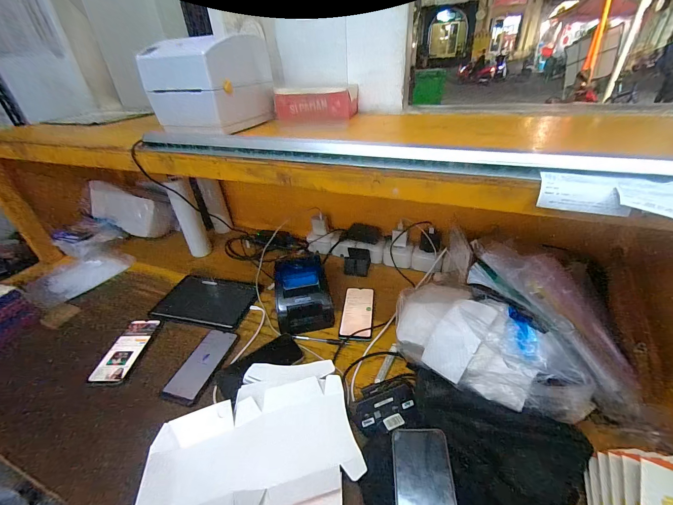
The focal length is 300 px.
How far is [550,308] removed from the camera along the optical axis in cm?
49.5

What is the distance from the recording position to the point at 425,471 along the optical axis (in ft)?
1.34

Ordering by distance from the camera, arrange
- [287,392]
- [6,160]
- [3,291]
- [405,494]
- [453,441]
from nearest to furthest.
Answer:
1. [405,494]
2. [453,441]
3. [287,392]
4. [3,291]
5. [6,160]

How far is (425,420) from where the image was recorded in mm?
466

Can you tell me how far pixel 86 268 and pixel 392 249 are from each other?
89.5 cm

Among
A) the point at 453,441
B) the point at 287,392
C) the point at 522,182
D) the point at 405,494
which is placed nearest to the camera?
the point at 522,182

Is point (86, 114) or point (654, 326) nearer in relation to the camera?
point (654, 326)

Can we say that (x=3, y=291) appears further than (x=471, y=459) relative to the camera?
Yes

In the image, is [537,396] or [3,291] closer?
[537,396]

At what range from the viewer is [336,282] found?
2.664 feet

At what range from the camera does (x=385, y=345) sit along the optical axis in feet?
2.10

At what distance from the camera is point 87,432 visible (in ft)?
1.92

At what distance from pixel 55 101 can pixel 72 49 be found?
23.1 centimetres

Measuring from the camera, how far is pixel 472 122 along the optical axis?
0.54 metres

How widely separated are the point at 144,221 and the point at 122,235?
11.9cm

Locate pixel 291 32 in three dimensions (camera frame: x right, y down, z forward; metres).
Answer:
(-0.107, -0.520, 0.701)

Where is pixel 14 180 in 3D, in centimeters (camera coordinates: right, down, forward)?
(-94.0, -20.9, 86.6)

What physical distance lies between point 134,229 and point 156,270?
0.25 meters

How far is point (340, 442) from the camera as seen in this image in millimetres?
461

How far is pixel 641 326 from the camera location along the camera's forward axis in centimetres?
48.6

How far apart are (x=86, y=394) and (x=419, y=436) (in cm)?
64.2

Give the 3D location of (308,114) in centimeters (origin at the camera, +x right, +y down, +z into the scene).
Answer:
(-6.3, -31.4, 67.6)

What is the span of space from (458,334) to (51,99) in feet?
5.04
